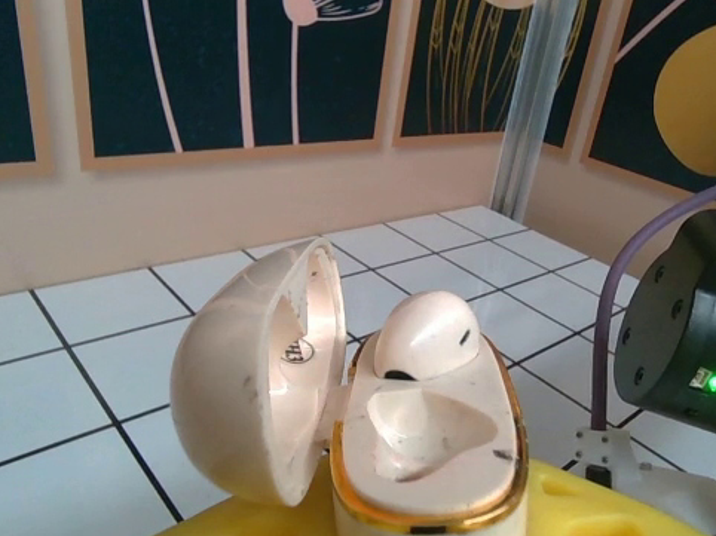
In the image, to move the charging case at <422, 514> to the seated earbud at <422, 336>, is the direction down or up?
Up
Looking at the gripper camera image, is the seated earbud at <422, 336> narrower than 1.2in?
Yes
